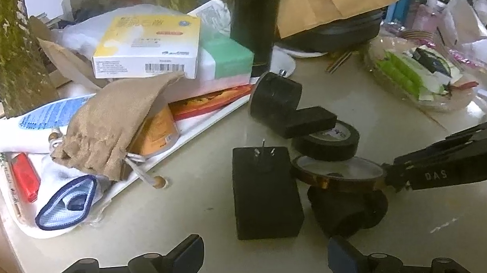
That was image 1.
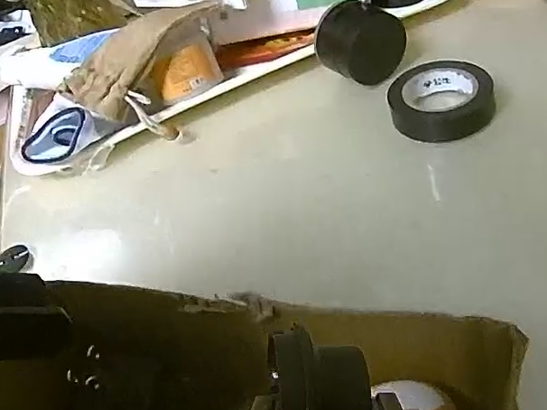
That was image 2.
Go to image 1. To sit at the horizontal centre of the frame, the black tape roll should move left.
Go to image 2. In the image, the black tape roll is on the right.
